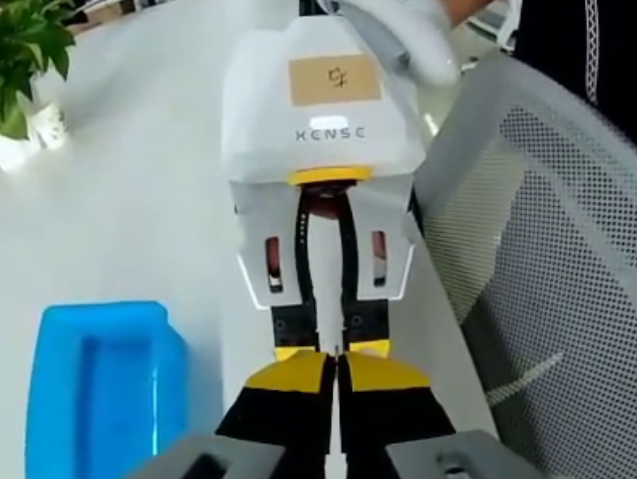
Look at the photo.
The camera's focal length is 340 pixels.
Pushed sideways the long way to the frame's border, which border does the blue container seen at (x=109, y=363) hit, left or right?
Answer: right
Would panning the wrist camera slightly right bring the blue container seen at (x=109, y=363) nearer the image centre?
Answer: no
